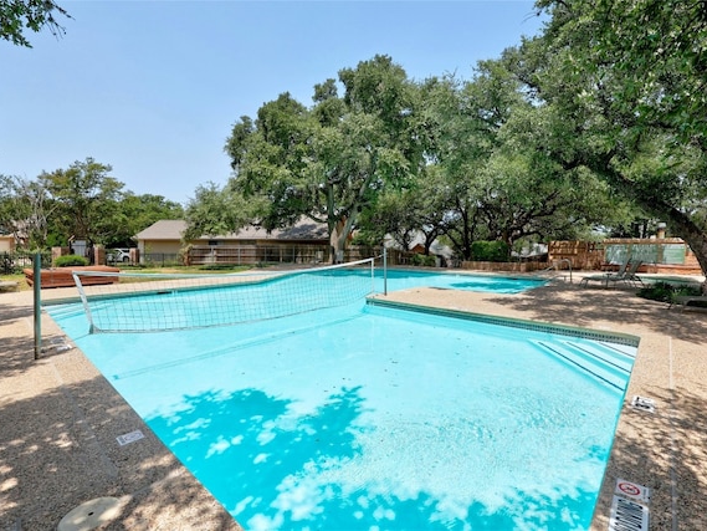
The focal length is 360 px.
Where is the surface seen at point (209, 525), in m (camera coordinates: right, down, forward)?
(-0.83, 1.49, 2.06)

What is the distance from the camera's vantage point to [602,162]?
32.3ft

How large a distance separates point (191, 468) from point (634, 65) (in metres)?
6.41

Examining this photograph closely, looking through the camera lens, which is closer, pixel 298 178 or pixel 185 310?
pixel 185 310

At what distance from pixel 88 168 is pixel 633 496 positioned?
32.7m

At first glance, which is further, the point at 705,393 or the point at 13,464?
the point at 705,393

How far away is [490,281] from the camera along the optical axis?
55.7 feet

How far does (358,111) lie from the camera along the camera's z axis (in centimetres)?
2027

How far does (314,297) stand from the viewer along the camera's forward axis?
1380cm

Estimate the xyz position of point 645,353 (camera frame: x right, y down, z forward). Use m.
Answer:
(4.31, 1.30, 5.29)

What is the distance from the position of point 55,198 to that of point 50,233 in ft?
22.6

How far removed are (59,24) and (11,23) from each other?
49 centimetres

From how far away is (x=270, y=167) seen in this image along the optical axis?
19.4 meters

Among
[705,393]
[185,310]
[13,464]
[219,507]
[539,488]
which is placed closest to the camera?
[219,507]

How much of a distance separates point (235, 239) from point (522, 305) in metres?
25.4

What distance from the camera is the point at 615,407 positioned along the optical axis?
476cm

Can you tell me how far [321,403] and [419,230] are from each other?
22871mm

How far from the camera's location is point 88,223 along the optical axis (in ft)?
95.8

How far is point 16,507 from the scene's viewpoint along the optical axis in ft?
7.26

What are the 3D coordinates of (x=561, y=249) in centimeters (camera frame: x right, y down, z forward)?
(1262, -100, 2179)

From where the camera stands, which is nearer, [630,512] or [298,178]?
[630,512]

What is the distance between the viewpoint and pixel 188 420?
4552 millimetres

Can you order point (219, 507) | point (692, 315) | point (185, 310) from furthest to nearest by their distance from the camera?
point (185, 310) > point (692, 315) > point (219, 507)
